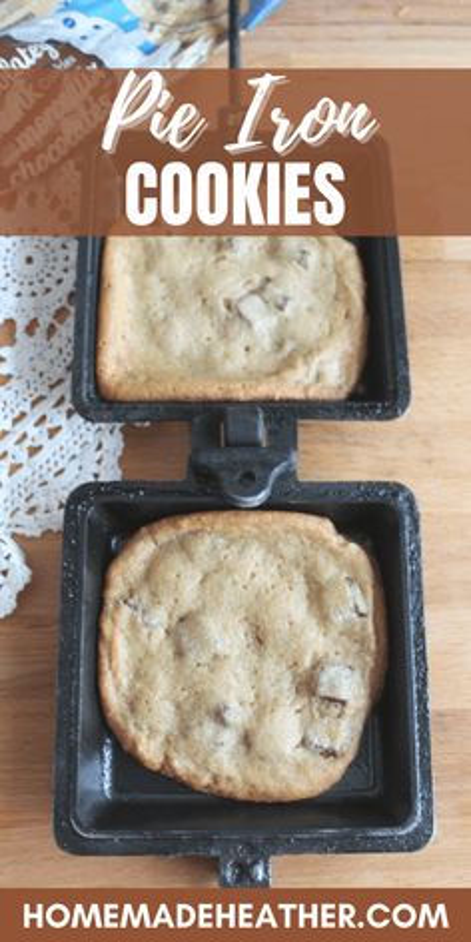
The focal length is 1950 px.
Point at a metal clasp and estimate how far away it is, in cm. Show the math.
Position in the image: (244, 452)
Edge pixels: (190, 456), (296, 448)
Size in pixels = sqrt((296 - 190)^2 + (456 - 448)^2) = 106 px
True size: about 3.1 cm
Depth = focal length * true size / size in pixels = 1950 * 3.1 / 106 = 57.0 cm
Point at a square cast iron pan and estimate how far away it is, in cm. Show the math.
Position in the image: (202, 819)
Edge pixels: (58, 683), (426, 715)
Size in pixels = sqrt((426 - 58)^2 + (715 - 683)^2) = 369 px
True size: about 10.8 cm
Depth = focal length * true size / size in pixels = 1950 * 10.8 / 369 = 57.1 cm
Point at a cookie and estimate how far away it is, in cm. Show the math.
Position in the image: (242, 651)
Edge pixels: (184, 517), (304, 797)
Size in pixels = sqrt((304 - 184)^2 + (797 - 517)^2) = 305 px
True size: about 9.1 cm
Depth = focal length * true size / size in pixels = 1950 * 9.1 / 305 = 58.2 cm
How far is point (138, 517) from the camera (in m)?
0.591
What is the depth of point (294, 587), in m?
0.588
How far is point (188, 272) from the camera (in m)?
0.624
